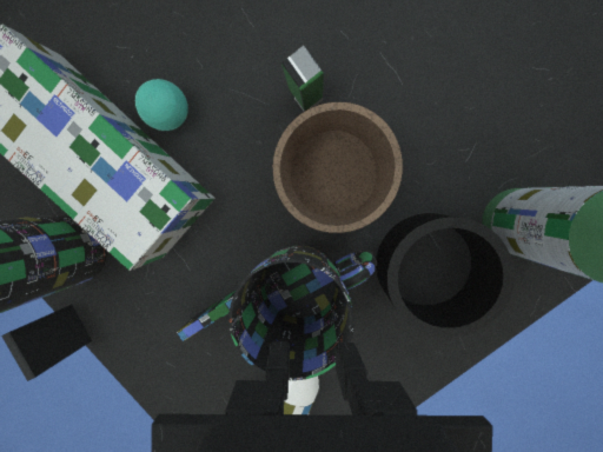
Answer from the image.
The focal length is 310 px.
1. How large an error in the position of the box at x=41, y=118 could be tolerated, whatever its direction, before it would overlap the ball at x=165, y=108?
1.2cm.
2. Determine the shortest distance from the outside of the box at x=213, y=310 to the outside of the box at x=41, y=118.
6.3cm.
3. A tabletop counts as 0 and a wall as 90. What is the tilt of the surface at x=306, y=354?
88 deg.
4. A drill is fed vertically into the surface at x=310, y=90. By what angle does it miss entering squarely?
89 deg.
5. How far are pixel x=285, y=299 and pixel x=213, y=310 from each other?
6.4cm.
